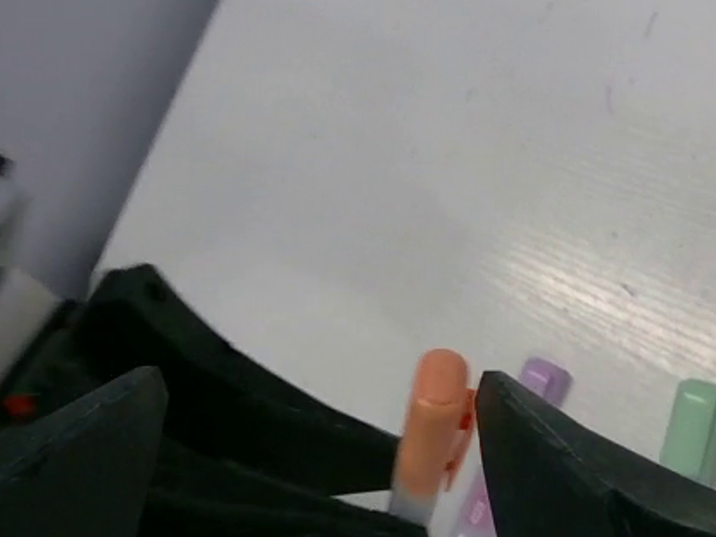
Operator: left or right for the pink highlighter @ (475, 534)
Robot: right
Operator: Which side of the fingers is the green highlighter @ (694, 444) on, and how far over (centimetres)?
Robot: right by 17.1
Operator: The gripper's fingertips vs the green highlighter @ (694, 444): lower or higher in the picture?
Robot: Higher.
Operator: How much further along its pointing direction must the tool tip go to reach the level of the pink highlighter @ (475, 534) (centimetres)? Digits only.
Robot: 6.4
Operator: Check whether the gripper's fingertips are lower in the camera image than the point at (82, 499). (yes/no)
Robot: No.
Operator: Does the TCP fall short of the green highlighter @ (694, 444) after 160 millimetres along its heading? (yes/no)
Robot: No.
